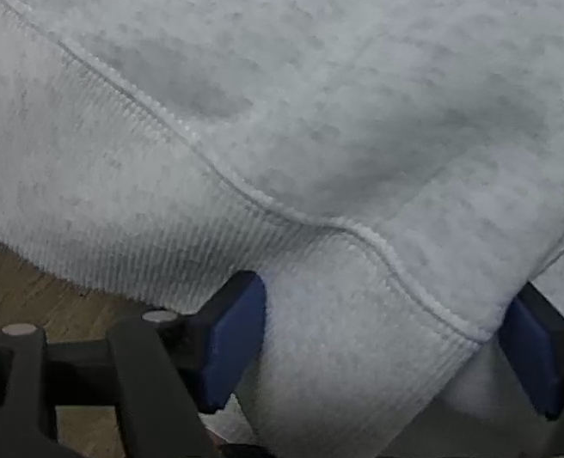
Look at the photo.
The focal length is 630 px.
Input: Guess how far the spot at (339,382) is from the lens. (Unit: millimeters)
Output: 134 millimeters.
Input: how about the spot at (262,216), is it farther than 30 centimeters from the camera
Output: No.
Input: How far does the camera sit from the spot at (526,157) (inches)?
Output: 4.9 inches.
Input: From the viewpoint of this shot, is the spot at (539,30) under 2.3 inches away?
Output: No.
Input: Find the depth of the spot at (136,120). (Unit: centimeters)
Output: 16.2 centimeters.
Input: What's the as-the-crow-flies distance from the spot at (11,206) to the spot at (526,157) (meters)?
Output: 0.141 meters.
